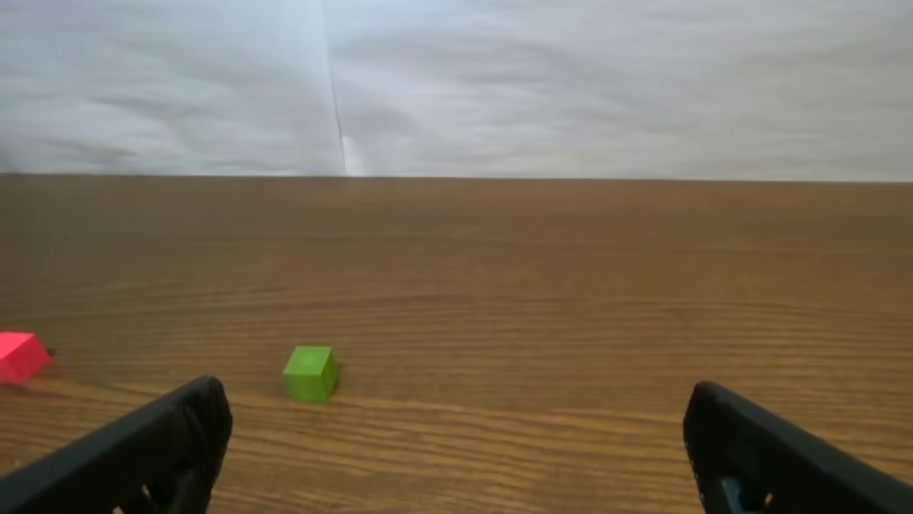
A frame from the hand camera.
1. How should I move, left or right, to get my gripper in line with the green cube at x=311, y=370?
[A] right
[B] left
[B]
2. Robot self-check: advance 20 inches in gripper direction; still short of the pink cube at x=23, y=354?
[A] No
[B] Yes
[A]
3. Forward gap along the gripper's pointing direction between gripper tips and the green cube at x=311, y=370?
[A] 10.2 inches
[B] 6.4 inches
[B]
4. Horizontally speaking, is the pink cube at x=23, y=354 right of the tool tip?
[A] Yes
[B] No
[B]
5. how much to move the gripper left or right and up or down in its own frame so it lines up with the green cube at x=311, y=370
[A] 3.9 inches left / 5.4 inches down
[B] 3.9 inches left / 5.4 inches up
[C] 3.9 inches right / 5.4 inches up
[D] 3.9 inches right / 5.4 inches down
[A]
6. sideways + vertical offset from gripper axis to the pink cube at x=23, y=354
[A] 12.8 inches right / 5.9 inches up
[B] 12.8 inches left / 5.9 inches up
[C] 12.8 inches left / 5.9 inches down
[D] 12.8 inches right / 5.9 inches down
[C]
